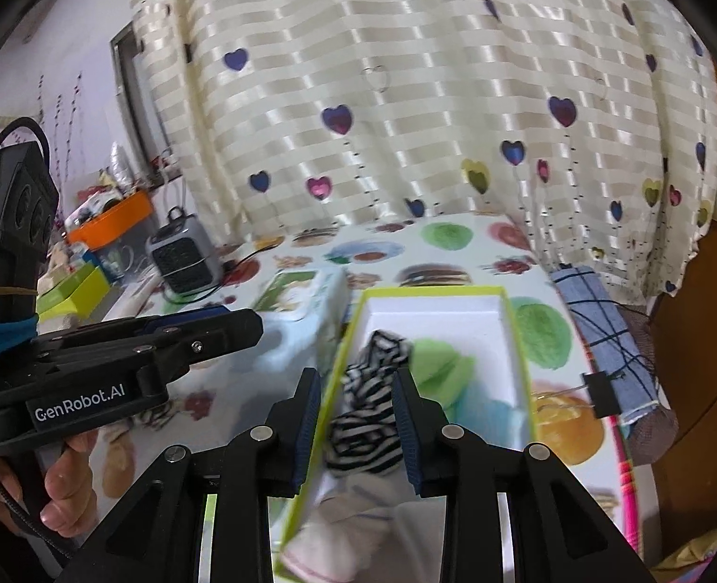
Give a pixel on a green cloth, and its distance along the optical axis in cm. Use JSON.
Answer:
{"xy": [443, 365], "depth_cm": 20.6}

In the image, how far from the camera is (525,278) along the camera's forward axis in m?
0.33

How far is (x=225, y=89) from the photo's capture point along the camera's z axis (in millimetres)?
426

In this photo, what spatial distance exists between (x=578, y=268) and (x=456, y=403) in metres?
0.57

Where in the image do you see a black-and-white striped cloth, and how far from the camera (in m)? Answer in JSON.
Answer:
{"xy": [370, 403], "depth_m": 0.199}

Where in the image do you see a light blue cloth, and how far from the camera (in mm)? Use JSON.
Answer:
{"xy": [493, 413], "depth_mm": 167}

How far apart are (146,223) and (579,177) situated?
1.09 meters

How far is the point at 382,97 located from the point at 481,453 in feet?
1.73

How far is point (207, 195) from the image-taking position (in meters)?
0.56

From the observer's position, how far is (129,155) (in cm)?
57.4

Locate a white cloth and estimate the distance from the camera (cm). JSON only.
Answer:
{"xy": [351, 531], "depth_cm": 11.5}

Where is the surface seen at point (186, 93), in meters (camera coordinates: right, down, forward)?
(-0.337, -0.401, 0.406)

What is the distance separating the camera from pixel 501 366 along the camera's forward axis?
238 mm

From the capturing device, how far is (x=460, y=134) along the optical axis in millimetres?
467

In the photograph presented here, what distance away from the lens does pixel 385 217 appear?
573mm

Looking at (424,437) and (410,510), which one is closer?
(424,437)

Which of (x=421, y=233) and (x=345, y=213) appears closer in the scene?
(x=421, y=233)

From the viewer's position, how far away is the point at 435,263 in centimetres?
40.0

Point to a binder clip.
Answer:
(602, 395)

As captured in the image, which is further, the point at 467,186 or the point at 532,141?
the point at 467,186

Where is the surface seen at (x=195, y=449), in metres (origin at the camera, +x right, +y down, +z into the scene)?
(-0.156, 0.150, 0.218)

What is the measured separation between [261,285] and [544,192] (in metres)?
0.56
